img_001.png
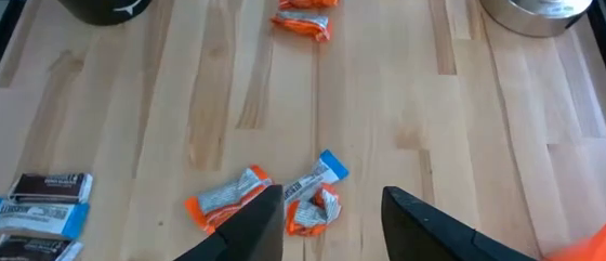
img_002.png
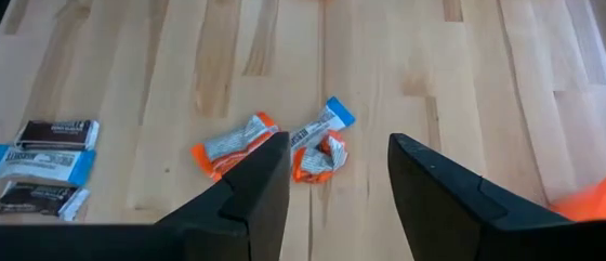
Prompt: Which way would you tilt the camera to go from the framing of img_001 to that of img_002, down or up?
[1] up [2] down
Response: [2]

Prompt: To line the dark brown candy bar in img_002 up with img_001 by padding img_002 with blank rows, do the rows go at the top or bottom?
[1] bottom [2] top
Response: [2]

